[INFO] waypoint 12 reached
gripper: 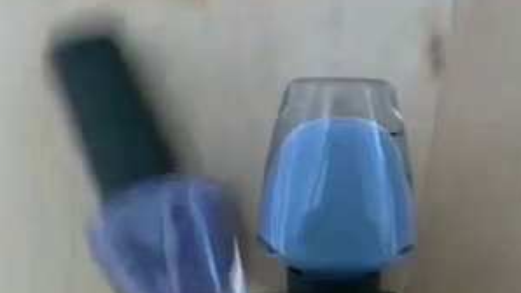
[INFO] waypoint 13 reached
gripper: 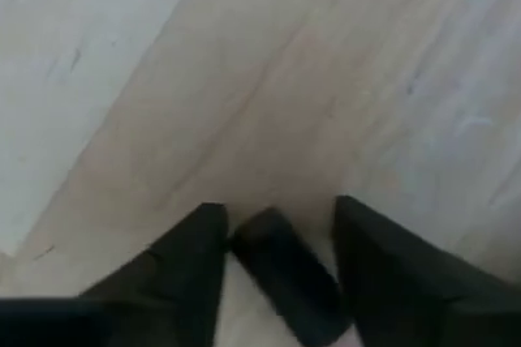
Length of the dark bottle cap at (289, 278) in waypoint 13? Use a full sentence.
In real life, the dark bottle cap at (289, 278) in waypoint 13 is about 33 millimetres long.
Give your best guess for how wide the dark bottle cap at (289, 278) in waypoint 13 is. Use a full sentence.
The dark bottle cap at (289, 278) in waypoint 13 has a width of 14 millimetres.
